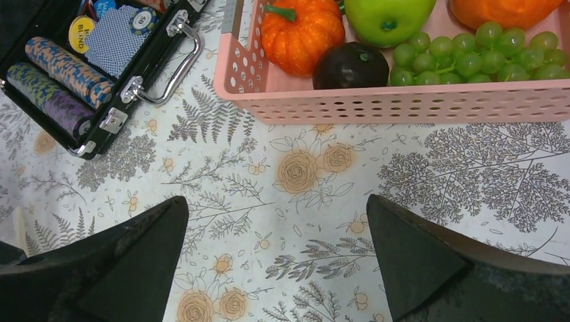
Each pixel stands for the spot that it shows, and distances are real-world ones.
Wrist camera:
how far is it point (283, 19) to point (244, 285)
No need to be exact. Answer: ~26 centimetres
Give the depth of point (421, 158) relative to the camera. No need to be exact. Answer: About 29 centimetres from the camera.
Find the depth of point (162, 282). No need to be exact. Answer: It's about 12 centimetres away.
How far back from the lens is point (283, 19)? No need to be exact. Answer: I'd say 30 centimetres.
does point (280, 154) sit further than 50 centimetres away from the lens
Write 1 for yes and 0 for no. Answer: 0
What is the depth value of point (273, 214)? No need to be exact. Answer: Somewhere near 31 centimetres.
